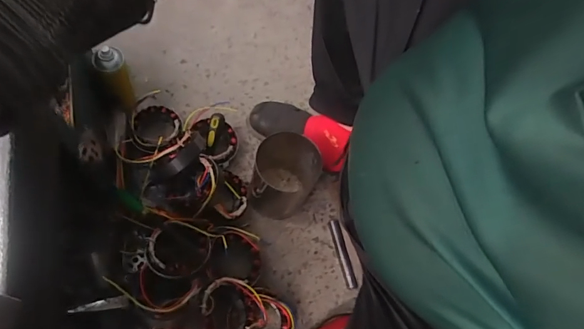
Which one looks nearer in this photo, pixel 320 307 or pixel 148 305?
pixel 148 305

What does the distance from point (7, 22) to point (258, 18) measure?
0.967 metres

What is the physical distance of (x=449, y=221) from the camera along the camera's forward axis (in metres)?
0.320

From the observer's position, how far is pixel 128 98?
2.838ft

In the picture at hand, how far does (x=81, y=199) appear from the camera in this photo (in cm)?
61.8

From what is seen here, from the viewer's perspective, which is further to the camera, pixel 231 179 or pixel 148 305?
pixel 231 179

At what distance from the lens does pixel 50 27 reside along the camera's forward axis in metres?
0.183

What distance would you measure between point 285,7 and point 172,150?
0.598m

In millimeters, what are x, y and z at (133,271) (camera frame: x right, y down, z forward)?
(-311, 209, 714)

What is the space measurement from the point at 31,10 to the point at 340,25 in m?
0.525

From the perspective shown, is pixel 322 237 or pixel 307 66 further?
pixel 307 66

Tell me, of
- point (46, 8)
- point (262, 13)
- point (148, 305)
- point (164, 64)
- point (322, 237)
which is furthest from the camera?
point (262, 13)

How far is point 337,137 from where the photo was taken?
0.806m

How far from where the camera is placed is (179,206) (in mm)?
711

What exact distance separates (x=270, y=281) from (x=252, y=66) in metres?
0.540

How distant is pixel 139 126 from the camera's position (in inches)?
33.59

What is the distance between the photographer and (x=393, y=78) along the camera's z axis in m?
0.426

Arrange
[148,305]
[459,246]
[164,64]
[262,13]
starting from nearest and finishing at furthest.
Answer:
[459,246] → [148,305] → [164,64] → [262,13]

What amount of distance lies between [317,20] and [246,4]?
488 millimetres

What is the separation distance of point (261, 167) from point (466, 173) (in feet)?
1.974

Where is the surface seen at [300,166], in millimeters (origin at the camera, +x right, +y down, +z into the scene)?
(14, 5, 849)

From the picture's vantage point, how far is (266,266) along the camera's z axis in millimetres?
778

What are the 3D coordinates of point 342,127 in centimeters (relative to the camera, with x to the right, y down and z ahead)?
(9.1, -7.0, 79.3)
